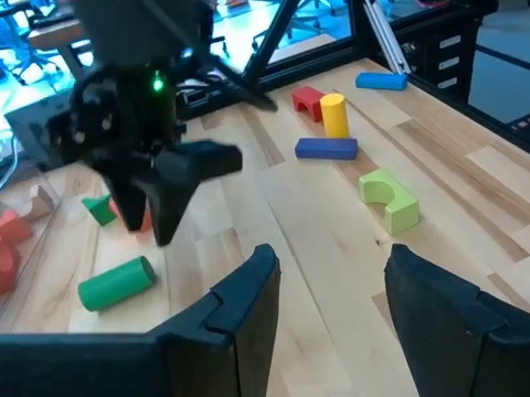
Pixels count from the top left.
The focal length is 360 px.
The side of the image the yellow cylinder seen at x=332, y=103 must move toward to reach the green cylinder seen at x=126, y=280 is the left.
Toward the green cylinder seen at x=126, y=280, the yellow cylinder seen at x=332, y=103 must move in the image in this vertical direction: down.
